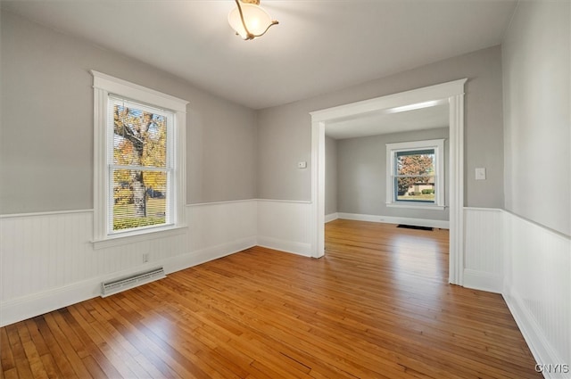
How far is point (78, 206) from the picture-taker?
230 cm

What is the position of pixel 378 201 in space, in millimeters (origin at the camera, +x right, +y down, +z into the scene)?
(2836, 380, 6840)

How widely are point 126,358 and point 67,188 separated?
1.73 metres

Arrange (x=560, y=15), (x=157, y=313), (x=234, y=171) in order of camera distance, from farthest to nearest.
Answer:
(x=234, y=171), (x=157, y=313), (x=560, y=15)

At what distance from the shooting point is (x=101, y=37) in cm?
228

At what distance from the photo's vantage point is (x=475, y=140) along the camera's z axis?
2514mm

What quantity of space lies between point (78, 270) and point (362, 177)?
674cm

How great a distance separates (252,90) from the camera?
11.6 ft

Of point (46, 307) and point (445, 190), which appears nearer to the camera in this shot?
point (46, 307)

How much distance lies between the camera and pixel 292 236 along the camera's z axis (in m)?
3.99

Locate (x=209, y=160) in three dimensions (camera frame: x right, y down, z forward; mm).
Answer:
(-1212, -454, 3572)

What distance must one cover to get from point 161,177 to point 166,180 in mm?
86

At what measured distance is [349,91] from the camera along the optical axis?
3377mm

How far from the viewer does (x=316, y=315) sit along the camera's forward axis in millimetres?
2049

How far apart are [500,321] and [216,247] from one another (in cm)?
345

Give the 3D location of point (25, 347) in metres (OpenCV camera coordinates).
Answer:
(-1.89, 1.15, 1.64)

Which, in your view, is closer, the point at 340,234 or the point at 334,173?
the point at 340,234

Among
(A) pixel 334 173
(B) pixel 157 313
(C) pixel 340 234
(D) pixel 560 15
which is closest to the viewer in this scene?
(D) pixel 560 15

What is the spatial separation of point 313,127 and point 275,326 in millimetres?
2900

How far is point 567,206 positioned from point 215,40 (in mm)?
2965

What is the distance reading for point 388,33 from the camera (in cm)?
221

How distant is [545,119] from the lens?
1.46 metres

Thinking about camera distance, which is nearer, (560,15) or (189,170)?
(560,15)
